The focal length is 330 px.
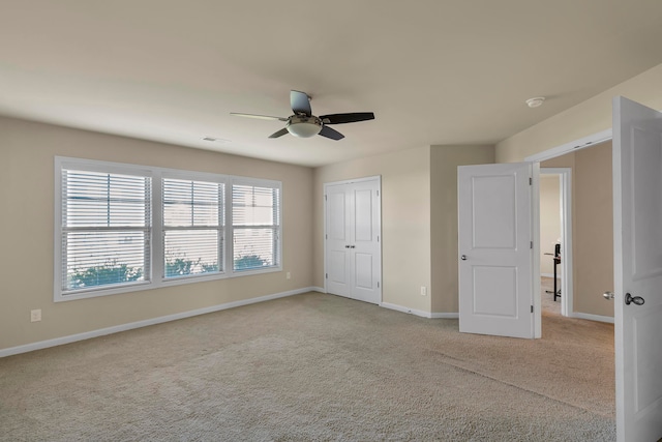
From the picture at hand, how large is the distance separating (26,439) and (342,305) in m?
4.00

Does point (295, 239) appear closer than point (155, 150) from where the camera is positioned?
No

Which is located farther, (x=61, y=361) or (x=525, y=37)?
(x=61, y=361)

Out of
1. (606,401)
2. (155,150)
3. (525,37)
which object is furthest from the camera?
(155,150)

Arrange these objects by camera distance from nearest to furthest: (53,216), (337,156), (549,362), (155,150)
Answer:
(549,362) < (53,216) < (155,150) < (337,156)

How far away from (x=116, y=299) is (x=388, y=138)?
13.5ft

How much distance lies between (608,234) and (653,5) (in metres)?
3.65

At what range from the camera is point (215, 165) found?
17.2 feet

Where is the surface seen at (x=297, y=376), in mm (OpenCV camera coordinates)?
(-304, 1404, 2982)

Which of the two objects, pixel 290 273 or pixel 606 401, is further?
pixel 290 273

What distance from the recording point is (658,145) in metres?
2.07

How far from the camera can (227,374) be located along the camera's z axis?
3027 mm

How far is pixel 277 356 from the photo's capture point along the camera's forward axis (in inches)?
135

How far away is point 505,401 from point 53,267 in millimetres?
4763

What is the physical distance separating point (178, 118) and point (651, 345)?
4335mm

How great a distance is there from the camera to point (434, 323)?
449cm

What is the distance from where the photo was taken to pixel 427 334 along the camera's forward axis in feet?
13.3

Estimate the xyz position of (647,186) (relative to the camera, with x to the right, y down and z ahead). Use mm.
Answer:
(1885, -204, 1966)

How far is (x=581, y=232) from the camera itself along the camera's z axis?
15.2ft

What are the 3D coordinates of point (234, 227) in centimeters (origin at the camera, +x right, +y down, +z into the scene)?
(-162, 10, 550)

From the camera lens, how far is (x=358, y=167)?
19.2 feet

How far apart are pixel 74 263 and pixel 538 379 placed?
5054 mm

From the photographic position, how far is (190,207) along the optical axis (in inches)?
196
